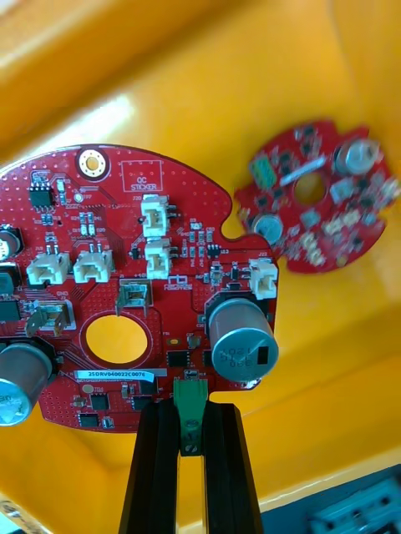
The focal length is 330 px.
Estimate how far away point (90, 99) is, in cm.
18.1
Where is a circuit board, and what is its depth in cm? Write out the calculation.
Location: (346, 219)
Edge pixels: (278, 136), (359, 257)
Size in pixels = sqrt((359 - 278)^2 + (257 - 136)^2) = 146 px
Physical size ≈ 9.0 cm
Distance = focal length * physical size / size in pixels = 330 * 9.0 / 146 = 20.3 cm
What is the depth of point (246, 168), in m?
0.198
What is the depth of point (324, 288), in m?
0.231
